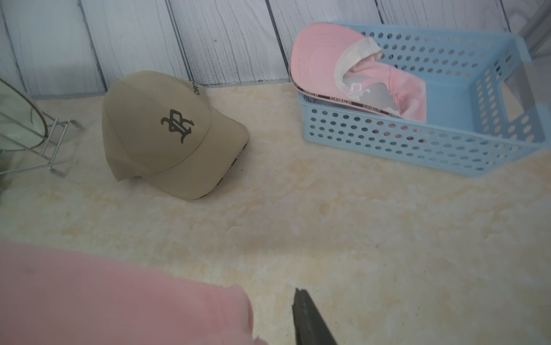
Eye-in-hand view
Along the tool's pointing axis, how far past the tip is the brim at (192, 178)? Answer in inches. 8.6 inches
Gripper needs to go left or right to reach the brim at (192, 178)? Left
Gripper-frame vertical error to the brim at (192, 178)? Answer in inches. Down by 1.8 inches
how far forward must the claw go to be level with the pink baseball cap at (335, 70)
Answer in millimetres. 251 millimetres
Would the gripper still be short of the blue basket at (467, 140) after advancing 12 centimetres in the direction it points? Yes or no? Yes
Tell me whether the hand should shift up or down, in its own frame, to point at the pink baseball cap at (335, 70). Up
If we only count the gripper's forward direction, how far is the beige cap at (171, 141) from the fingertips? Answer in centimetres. 22.2 centimetres
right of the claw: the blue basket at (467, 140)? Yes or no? Yes
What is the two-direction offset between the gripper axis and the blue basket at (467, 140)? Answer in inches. Right by 9.4 inches, then up by 1.1 inches
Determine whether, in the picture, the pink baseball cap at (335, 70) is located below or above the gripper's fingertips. Above
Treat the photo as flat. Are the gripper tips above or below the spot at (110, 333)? Above
